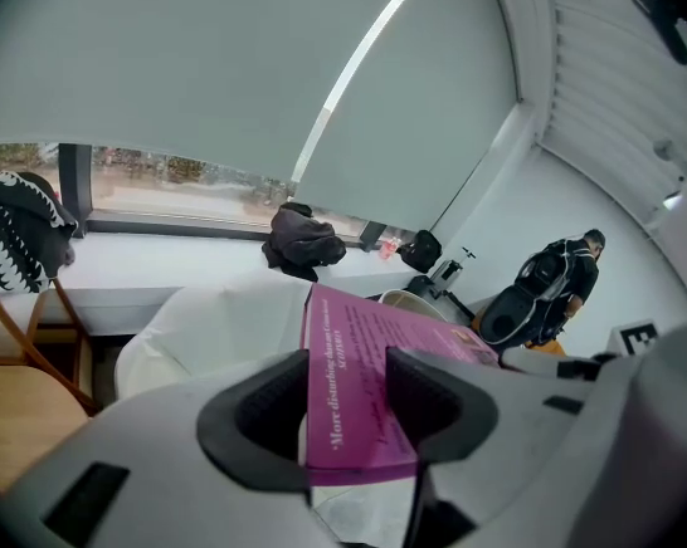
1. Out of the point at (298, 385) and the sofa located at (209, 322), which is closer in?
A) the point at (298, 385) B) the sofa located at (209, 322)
A)
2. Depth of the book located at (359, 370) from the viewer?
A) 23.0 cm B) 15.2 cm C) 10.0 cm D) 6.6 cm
C)
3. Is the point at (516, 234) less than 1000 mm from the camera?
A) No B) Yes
A)
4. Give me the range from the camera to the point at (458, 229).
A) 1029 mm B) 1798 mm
B)
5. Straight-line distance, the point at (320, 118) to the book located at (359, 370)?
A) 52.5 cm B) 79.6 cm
B)
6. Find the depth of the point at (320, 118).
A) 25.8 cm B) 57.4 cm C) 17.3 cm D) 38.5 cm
B)
